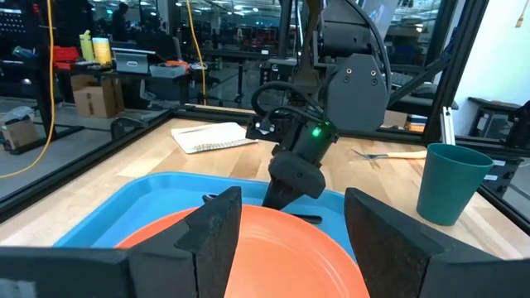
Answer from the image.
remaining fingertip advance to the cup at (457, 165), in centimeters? Approximately 24.5 centimeters
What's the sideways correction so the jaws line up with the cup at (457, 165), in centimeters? 25.4 centimeters right
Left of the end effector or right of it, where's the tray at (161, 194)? Left
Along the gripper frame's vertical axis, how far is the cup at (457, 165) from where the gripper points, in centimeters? 9.0 centimeters down
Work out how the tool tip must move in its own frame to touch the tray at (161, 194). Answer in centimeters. 17.8 centimeters left, then 15.0 centimeters down, then 27.4 centimeters forward
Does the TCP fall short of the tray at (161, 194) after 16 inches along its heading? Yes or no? No
